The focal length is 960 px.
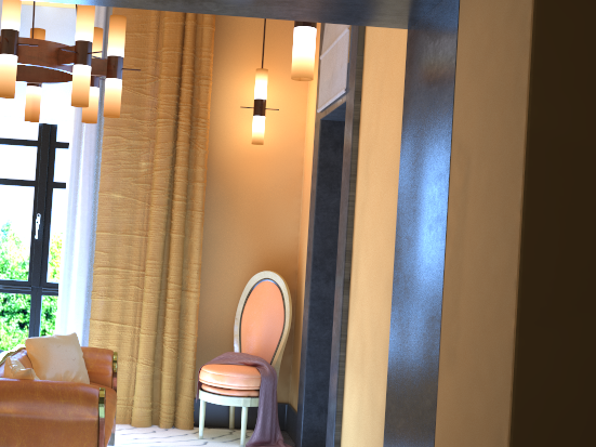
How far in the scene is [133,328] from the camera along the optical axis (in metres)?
6.69

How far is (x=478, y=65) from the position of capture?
8.52 ft

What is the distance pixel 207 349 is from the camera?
6.91 meters

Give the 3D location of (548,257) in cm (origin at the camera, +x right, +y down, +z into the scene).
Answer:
(57, 8, 224)

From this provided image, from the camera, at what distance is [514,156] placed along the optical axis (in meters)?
2.30

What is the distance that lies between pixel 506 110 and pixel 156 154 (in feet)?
14.9

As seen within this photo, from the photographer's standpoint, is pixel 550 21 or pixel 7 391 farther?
pixel 7 391

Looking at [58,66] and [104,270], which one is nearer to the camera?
[58,66]

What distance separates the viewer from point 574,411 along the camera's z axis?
2.24 m

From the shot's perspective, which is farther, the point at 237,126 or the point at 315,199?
the point at 237,126

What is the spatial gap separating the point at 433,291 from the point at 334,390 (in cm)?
242

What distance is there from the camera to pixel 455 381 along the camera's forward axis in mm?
2618

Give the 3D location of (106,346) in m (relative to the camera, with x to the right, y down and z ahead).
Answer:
(-1.35, 0.87, 6.67)

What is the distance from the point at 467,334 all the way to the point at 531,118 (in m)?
0.62

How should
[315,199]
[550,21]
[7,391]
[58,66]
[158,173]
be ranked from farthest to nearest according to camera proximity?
[158,173]
[315,199]
[58,66]
[7,391]
[550,21]

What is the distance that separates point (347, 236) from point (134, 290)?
83.9 inches

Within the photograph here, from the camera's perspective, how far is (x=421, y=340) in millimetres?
2958

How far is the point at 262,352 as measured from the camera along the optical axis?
665 centimetres

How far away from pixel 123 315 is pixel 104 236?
57 centimetres

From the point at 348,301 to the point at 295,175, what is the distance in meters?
2.04

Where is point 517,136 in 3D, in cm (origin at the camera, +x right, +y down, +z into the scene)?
(51, -20, 229)

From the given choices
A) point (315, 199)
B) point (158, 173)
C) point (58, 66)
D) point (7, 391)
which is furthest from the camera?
point (158, 173)

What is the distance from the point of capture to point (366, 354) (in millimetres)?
4677
